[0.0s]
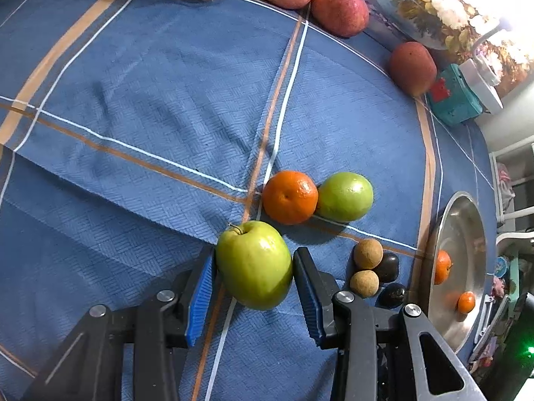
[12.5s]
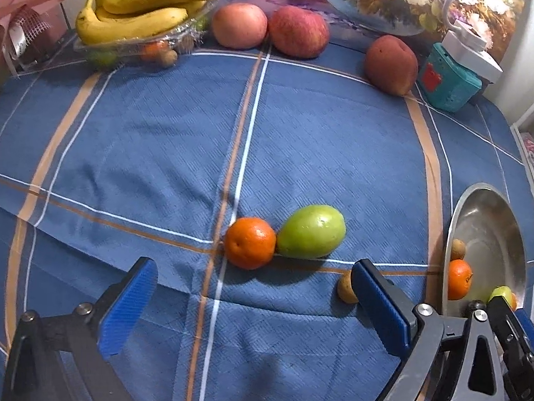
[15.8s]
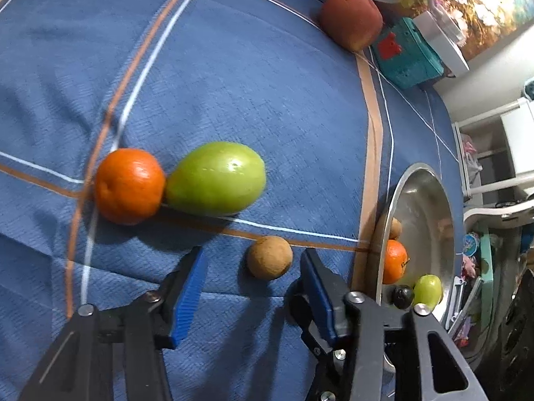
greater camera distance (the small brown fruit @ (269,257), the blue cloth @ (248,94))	The blue cloth
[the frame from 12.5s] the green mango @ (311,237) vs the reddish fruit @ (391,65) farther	The reddish fruit
